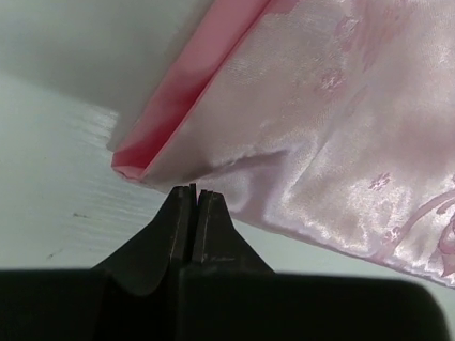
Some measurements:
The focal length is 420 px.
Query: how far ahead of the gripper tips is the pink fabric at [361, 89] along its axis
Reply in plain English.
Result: The approach-axis offset between the TCP and the pink fabric at [361, 89] is 4.4 centimeters.
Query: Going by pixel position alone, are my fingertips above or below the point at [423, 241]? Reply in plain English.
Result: The fingertips appear above the point at [423, 241] in the image.
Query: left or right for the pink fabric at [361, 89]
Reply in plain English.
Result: The side of the gripper that the pink fabric at [361, 89] is on is the right.
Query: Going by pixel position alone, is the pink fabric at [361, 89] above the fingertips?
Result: Yes.
